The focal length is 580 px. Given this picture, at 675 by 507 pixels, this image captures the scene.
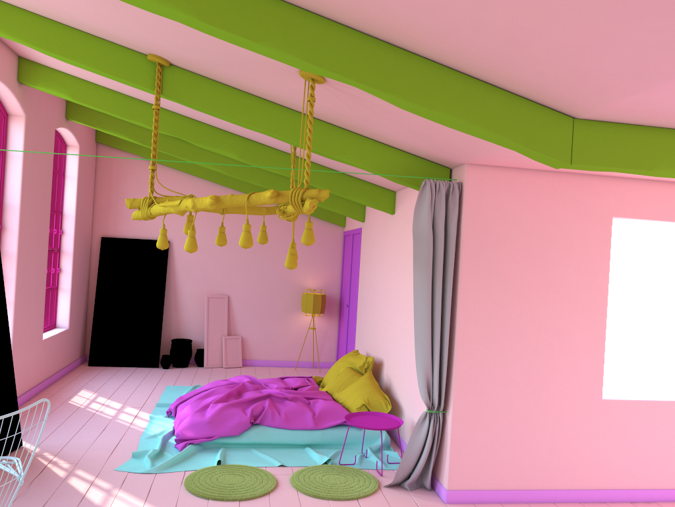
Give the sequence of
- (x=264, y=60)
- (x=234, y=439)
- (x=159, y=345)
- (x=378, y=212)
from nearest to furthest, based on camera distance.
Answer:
1. (x=264, y=60)
2. (x=234, y=439)
3. (x=378, y=212)
4. (x=159, y=345)

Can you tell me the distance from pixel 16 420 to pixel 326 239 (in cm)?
629

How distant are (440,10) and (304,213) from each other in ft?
5.89

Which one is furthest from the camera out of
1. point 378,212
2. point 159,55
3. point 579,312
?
point 378,212

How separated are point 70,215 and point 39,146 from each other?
195 cm

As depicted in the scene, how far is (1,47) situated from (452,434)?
19.6ft

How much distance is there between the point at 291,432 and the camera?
628cm

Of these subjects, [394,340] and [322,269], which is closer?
[394,340]

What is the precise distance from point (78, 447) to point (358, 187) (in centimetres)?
424

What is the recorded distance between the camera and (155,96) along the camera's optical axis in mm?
4890

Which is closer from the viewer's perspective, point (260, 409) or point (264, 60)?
point (264, 60)

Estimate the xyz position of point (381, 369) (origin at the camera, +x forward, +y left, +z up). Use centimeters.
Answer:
(753, -57, -140)

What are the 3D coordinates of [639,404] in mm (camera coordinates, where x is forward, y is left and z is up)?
(5329, -2755, -1312)

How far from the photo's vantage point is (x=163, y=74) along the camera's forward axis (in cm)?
495

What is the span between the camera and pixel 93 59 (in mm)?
4858

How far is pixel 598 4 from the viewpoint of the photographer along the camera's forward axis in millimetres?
2257

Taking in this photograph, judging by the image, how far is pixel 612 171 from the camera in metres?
3.51

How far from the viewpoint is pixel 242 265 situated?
10696 millimetres

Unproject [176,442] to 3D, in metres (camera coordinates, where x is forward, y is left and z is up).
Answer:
(6.09, 1.67, -1.90)

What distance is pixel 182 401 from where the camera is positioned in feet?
23.3

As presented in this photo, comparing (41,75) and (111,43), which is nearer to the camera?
(111,43)

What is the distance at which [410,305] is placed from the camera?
6.42 metres

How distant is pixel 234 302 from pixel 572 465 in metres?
6.83
